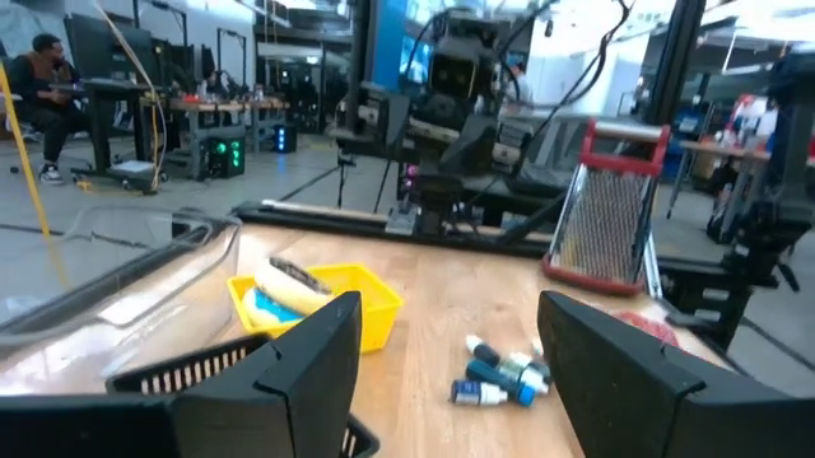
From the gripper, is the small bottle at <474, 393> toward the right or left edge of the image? Right
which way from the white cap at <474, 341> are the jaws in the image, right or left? Left
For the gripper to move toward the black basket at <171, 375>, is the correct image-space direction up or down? Down
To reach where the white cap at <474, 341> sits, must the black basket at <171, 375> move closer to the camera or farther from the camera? Farther
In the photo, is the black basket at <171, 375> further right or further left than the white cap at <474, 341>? Left
